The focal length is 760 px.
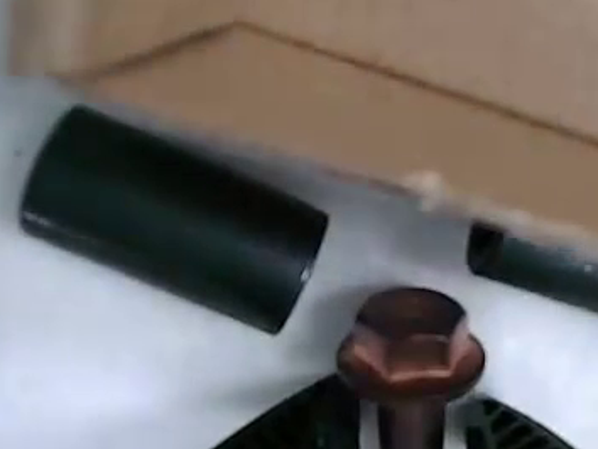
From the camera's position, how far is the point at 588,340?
11.9cm

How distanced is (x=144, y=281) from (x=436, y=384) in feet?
0.149

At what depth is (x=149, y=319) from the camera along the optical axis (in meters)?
0.126

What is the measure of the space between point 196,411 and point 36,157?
0.048 m

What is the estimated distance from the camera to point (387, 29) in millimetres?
106

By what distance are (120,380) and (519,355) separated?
0.066 m

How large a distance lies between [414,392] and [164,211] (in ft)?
0.142

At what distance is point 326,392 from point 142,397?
0.031 metres

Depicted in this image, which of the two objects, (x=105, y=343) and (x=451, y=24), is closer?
(x=451, y=24)

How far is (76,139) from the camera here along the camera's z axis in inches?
4.34

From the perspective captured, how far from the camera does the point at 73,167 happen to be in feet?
0.360

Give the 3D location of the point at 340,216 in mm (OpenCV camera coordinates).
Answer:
(6, -1, 121)

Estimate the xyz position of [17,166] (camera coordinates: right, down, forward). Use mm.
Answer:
(-41, -8, 122)

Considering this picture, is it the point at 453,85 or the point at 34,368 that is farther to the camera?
the point at 34,368

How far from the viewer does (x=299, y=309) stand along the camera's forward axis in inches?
4.93

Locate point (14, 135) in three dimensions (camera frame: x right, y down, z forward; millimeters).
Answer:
(-41, -13, 120)

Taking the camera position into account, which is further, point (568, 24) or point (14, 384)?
point (14, 384)

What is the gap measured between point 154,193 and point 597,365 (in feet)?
0.243

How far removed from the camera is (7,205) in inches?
4.85

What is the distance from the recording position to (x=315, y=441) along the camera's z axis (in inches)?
4.55

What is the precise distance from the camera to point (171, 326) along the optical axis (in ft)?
0.414
